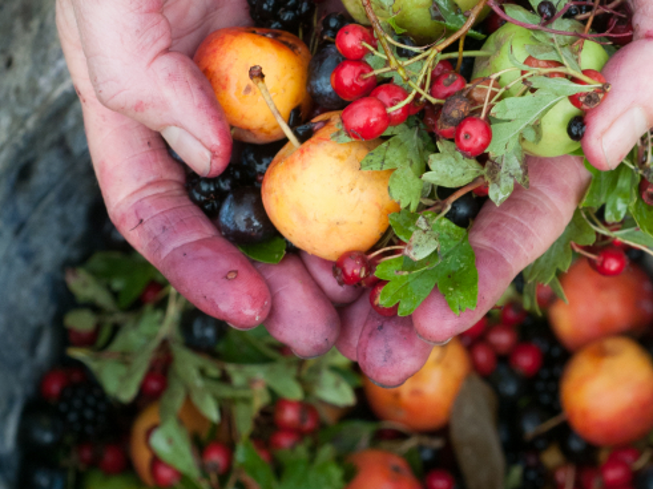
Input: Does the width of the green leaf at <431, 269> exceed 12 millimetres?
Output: yes
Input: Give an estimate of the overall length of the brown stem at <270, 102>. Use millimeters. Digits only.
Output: 23
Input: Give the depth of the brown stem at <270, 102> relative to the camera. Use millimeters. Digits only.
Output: 226
